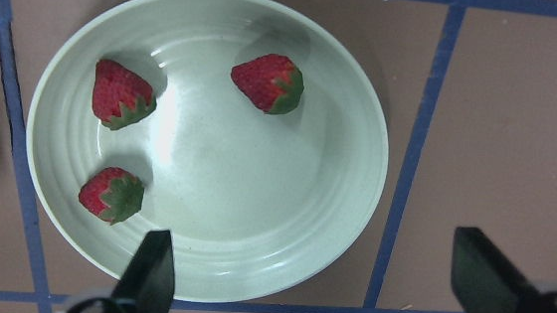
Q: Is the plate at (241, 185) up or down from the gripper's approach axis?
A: down
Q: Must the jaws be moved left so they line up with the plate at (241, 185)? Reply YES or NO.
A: YES
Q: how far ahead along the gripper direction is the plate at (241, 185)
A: 0.123 meters
